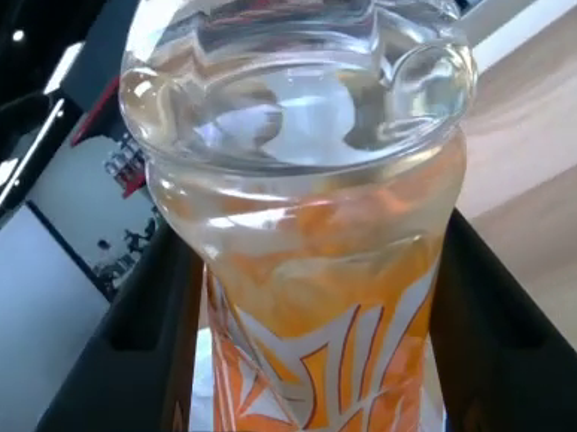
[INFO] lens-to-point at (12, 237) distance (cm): 64.8
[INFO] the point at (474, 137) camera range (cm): 51.4
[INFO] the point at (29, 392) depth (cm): 74.6
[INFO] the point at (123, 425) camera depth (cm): 6.8
